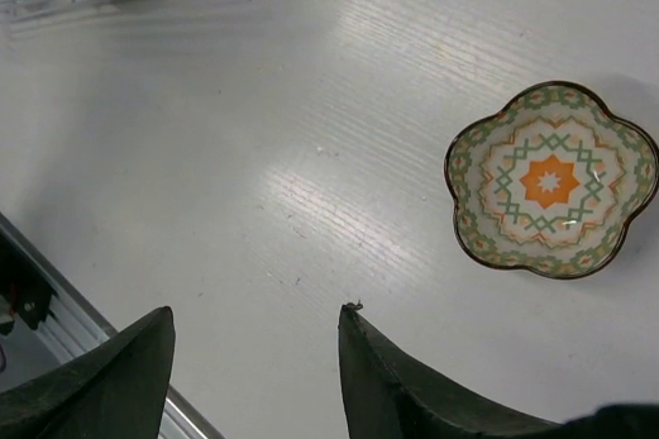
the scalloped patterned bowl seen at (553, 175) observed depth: 0.28 metres
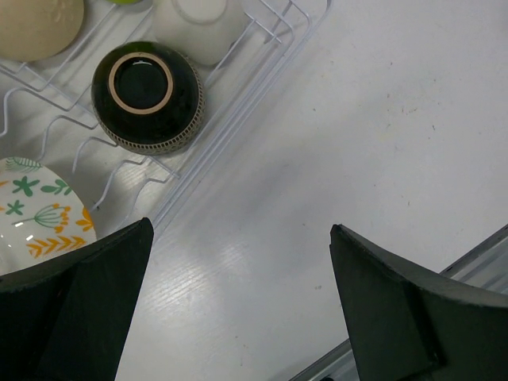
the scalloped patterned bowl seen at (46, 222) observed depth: 0.24 metres
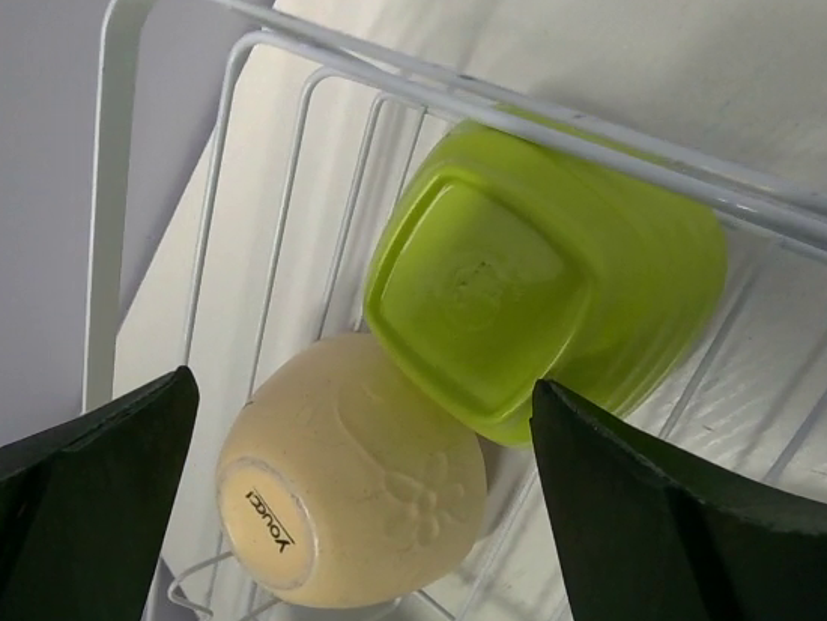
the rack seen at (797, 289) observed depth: 0.17 metres
